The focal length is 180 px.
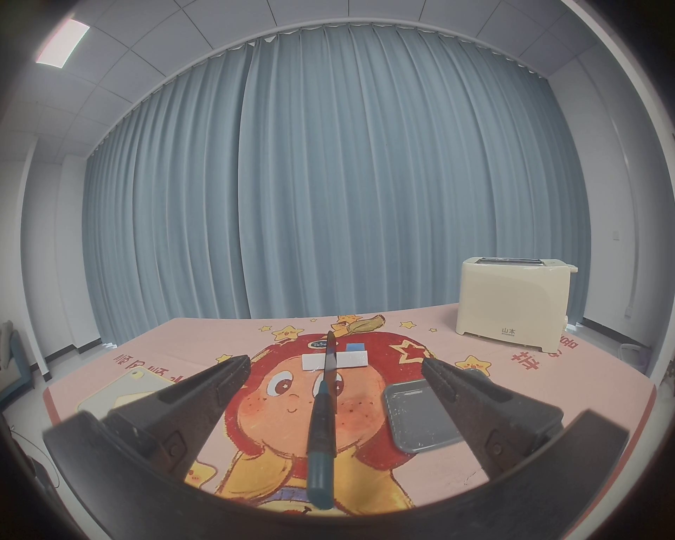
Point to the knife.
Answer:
[322,411]

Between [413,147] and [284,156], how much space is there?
776mm

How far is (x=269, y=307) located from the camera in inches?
42.61

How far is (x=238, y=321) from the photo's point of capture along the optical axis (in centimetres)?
53.9

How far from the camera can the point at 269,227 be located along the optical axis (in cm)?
101.4

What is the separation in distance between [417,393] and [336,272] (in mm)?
862

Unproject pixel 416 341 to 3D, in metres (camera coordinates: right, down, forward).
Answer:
(0.167, 0.153, 0.353)

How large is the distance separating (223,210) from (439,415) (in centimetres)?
127.8

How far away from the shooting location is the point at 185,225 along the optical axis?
1.021 m

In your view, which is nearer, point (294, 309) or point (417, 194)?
point (417, 194)

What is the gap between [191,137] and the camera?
0.928 metres

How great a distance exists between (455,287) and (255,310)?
4.072 feet

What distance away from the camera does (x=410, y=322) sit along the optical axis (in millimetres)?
448

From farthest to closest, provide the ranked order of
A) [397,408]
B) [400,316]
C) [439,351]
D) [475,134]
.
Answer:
[475,134], [400,316], [439,351], [397,408]

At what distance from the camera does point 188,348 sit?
14.13 inches

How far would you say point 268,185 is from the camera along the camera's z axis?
986 millimetres

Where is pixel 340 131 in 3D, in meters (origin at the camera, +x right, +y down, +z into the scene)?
(0.018, -0.819, 0.921)

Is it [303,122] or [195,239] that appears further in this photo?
[195,239]
